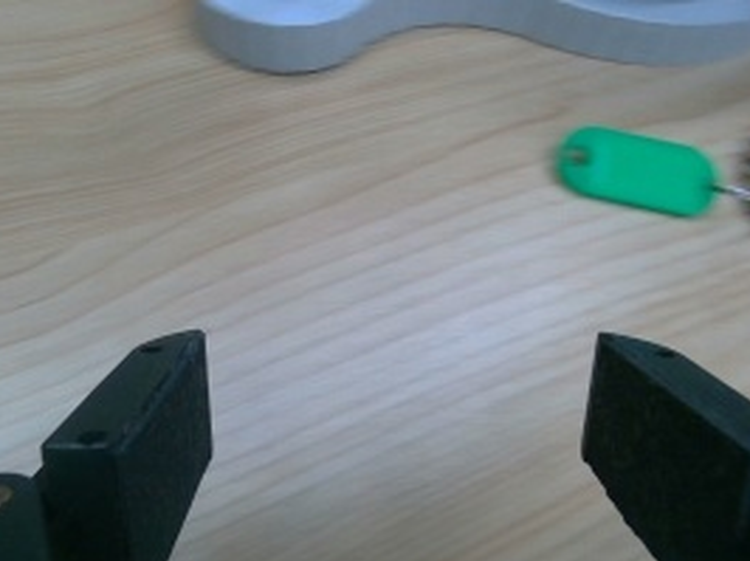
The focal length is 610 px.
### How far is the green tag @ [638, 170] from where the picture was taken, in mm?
around 175 mm

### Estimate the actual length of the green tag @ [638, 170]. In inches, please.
around 1.8 in

